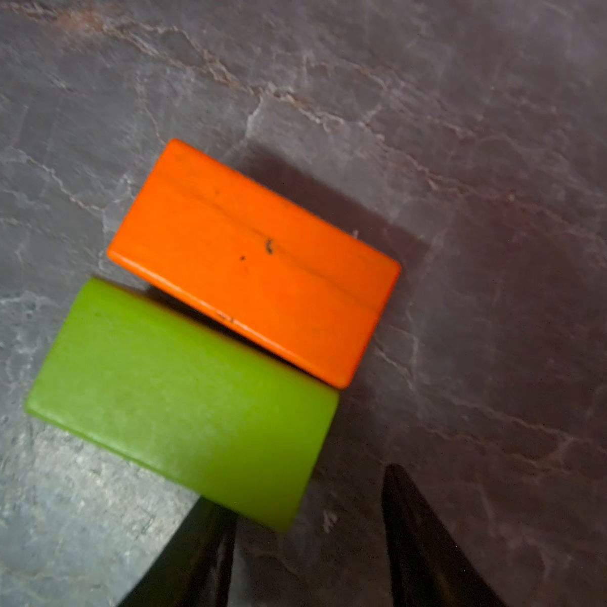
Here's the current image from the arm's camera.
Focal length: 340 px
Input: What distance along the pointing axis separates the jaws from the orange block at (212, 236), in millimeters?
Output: 10
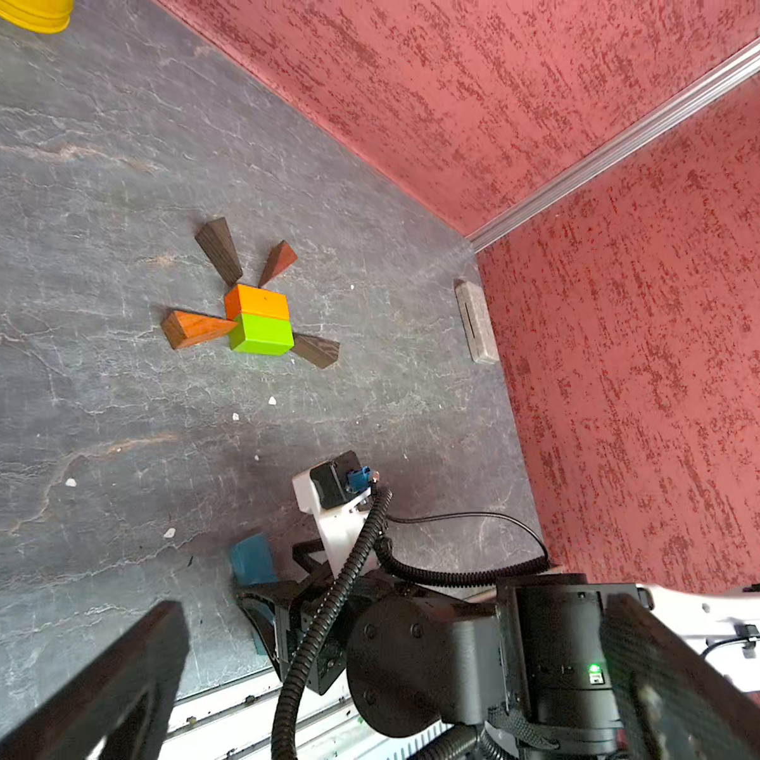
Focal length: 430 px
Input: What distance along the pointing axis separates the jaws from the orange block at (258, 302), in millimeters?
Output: 381
